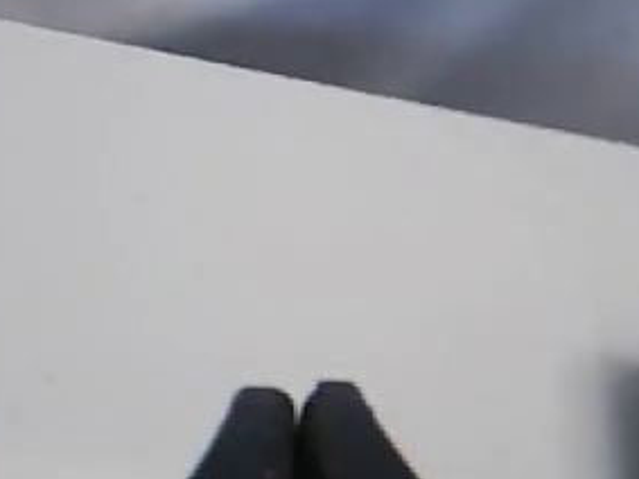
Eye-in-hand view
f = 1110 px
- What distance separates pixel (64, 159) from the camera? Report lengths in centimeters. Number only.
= 61.3
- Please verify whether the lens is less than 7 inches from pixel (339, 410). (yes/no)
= Yes
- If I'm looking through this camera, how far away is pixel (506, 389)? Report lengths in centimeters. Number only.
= 53.5
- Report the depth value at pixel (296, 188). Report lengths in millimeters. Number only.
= 626
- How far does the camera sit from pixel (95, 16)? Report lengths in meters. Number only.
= 0.866
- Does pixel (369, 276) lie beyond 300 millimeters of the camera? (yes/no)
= Yes
